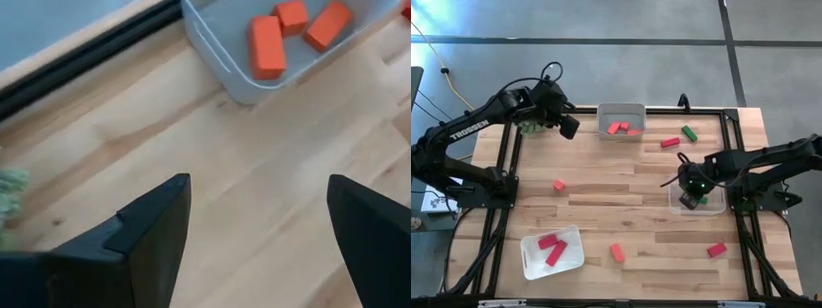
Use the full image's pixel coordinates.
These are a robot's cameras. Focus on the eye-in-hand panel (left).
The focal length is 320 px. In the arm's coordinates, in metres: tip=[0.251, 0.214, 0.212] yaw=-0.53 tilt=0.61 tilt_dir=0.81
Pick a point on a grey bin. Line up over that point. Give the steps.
Grey bin: at (213, 47)
Spot straight below the gripper: (211, 206)
Error right in the image ≈ -0.006 m
Error up in the image ≈ 0.144 m
Image right, in the arm's axes = (cos(yaw), sin(yaw)) = (cos(-0.53), sin(-0.53)) = (0.863, -0.506)
Image up, in the arm's axes = (-sin(yaw), cos(yaw)) = (0.506, 0.863)
Move = error right × image right + error up × image up = -0.006 × (0.863, -0.506) + 0.144 × (0.506, 0.863) = (0.068, 0.127) m
Target = tip + move = (0.251, 0.214) + (0.068, 0.127) = (0.319, 0.341) m
Length of the move = √(0.068² + 0.127²) = 0.144 m
Already lined up (within 0.02 m)? 0.144 ≥ 0.02, so no
